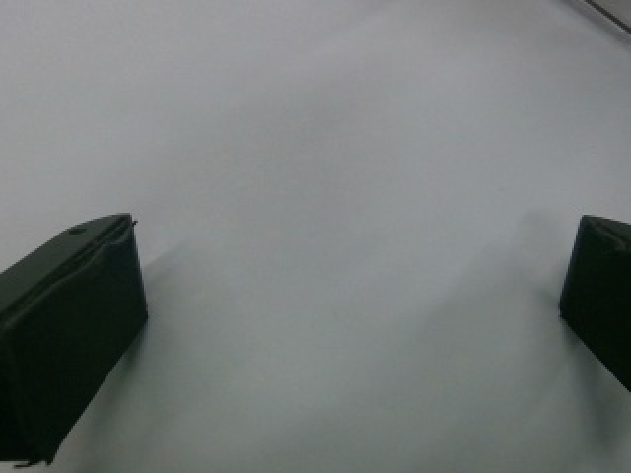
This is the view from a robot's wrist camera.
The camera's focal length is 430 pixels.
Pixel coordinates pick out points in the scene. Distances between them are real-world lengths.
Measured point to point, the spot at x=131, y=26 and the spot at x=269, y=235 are nine centimetres apart.
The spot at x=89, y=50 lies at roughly fourteen centimetres from the camera.
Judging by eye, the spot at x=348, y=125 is thirteen centimetres from the camera.
